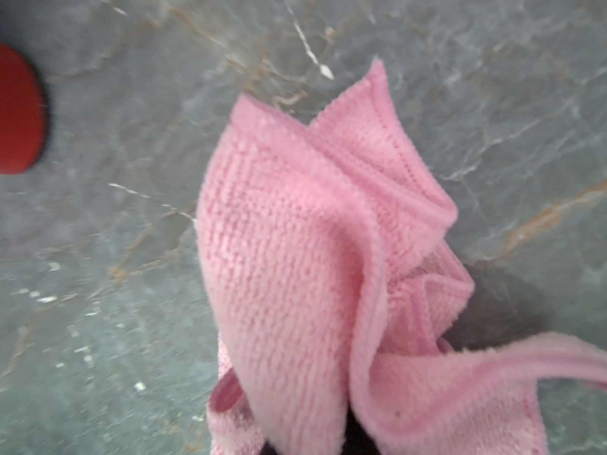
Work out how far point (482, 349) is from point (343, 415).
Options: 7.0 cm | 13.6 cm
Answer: 7.0 cm
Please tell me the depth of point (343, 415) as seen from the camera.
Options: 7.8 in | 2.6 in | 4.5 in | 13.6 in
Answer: 2.6 in
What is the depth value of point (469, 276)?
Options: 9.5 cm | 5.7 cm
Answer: 9.5 cm
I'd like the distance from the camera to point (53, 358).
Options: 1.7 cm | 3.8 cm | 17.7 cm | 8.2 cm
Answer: 17.7 cm
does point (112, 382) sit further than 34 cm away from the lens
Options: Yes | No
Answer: No
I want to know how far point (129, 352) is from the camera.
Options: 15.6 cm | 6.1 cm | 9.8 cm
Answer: 15.6 cm
